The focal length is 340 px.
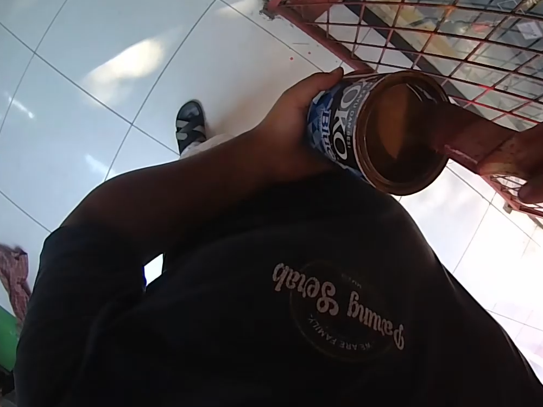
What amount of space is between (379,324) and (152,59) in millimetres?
1286

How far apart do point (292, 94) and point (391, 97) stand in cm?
9.5

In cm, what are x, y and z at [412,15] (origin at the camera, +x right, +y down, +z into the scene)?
(52.0, -74.1, 107.4)

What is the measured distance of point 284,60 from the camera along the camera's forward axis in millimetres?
1249

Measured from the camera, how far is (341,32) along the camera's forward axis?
1.208 meters

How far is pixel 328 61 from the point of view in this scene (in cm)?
125.8

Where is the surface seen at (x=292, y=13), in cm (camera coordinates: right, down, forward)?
(4.9, -73.6, 116.0)

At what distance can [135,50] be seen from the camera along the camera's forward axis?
1.111 m

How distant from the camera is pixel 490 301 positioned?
185.7cm

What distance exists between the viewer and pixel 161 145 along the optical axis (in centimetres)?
122.9

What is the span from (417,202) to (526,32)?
3.887 ft

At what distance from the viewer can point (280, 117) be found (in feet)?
1.050

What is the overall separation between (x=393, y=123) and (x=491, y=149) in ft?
0.389

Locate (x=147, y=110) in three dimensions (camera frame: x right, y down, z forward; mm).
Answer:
(-499, -339, 1208)

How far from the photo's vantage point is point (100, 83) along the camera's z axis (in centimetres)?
108.3

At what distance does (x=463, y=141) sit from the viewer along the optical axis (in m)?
0.196
